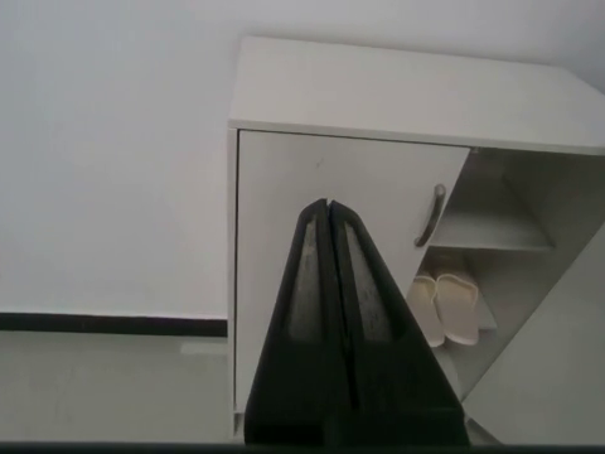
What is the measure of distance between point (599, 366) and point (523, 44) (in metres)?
0.442

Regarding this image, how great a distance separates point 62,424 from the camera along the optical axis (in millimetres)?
766

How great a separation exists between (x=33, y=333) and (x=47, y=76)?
596 mm

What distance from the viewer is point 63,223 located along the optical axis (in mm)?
708

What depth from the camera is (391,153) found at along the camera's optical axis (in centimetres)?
37.5

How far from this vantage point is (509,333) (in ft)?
2.096

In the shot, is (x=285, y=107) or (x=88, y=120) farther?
(x=88, y=120)

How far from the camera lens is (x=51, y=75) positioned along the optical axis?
0.548 m

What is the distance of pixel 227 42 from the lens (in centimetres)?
53.7

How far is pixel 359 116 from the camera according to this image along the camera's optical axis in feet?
1.229

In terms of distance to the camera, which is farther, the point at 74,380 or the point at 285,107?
the point at 74,380

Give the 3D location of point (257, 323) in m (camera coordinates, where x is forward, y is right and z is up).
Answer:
(0.524, -0.058, -0.123)

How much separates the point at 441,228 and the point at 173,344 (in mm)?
633

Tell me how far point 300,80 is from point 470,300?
1.575 ft

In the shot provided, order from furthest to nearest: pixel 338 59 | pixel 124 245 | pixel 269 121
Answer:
pixel 124 245 → pixel 338 59 → pixel 269 121

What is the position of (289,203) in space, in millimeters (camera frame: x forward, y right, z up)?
(400, -14, 22)

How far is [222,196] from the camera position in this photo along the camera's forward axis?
690mm

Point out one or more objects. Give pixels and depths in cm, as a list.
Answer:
- cabinet (397, 95): 42.6 cm
- white slippers (446, 309): 68.3 cm
